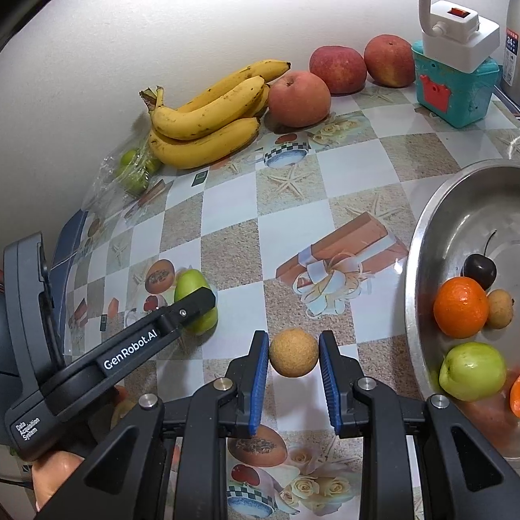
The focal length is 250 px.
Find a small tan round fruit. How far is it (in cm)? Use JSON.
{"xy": [293, 353], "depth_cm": 11.1}
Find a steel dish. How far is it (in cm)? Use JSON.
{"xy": [423, 239], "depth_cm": 13.9}
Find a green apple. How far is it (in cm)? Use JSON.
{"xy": [472, 370], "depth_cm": 10.2}
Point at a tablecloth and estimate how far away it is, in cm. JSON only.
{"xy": [293, 223], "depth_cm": 20.9}
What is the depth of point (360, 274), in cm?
17.8
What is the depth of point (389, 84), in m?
0.23
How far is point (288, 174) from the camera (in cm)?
22.9
